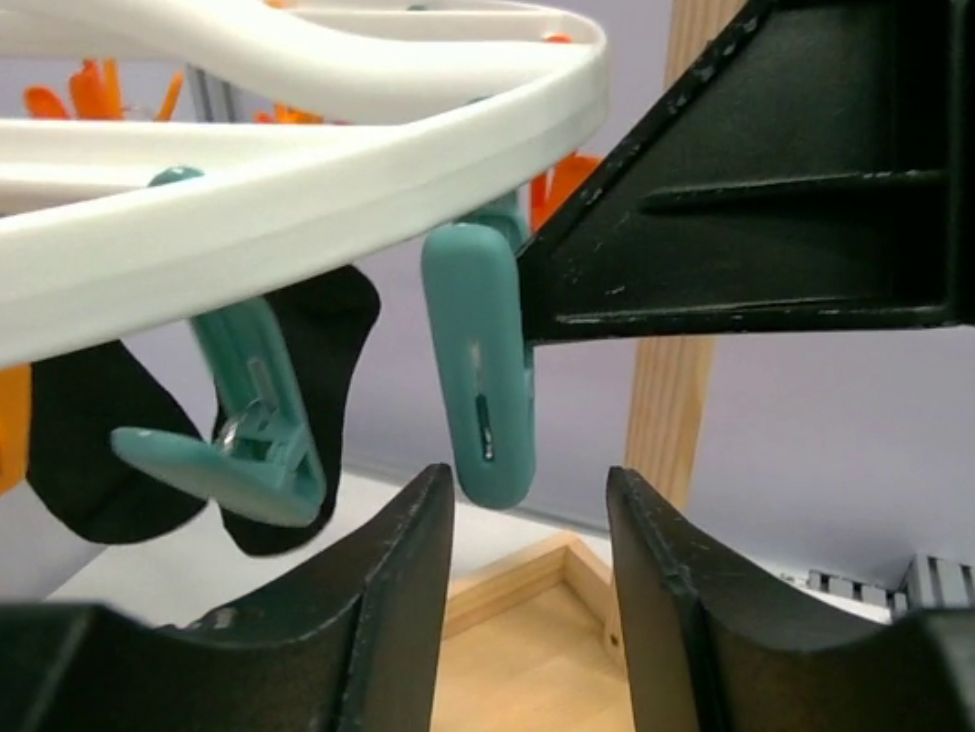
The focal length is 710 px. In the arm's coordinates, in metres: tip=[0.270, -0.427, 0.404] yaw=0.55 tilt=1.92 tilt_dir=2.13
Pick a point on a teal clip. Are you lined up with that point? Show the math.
Teal clip: at (479, 382)
Spot straight below the gripper: (535, 489)
Offset right in the picture ~ -0.010 m
Offset up in the picture ~ -0.013 m, ignoring height (the point only appears above the landing spot because of the viewpoint)
Picture right, in the arm's axes = (cos(yaw), sin(yaw)) = (cos(0.55), sin(0.55)) = (0.853, 0.523)
Picture up, in the arm's axes = (-sin(yaw), cos(yaw)) = (-0.523, 0.853)
Move = offset right * picture right + offset up * picture up = -0.010 * (0.853, 0.523) + (-0.013) * (-0.523, 0.853) = (-0.002, -0.016) m
Goal = tip + move = (0.270, -0.427) + (-0.002, -0.016) = (0.268, -0.443) m
Length of the move = sqrt((-0.002)**2 + (-0.016)**2) = 0.016 m
Lined up (within 0.02 m)? 0.016 < 0.02, so yes
